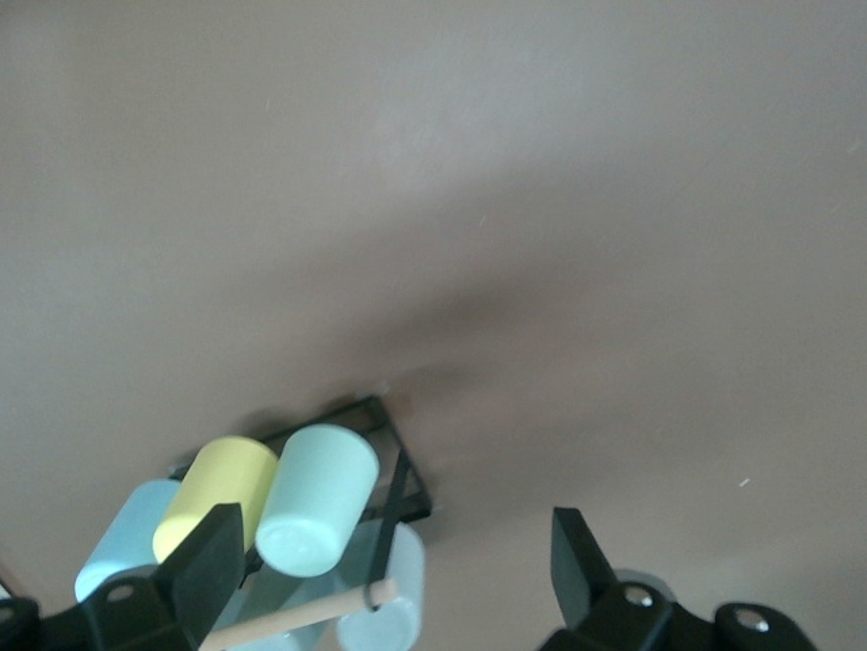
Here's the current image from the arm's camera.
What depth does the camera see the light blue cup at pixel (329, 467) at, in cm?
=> ~36.1 centimetres
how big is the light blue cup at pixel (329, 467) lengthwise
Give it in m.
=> ~0.104 metres
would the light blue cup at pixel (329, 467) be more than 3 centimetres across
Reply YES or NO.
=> YES
